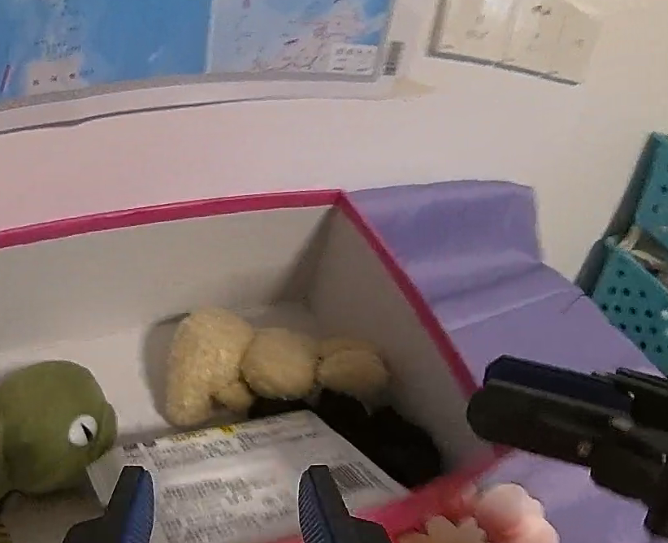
depth to point (x=636, y=165) = 740 mm
depth of the cream plush at (x=258, y=366) = 252 mm
3D dist the green frog plush at (x=15, y=439) to point (x=589, y=30) = 604 mm
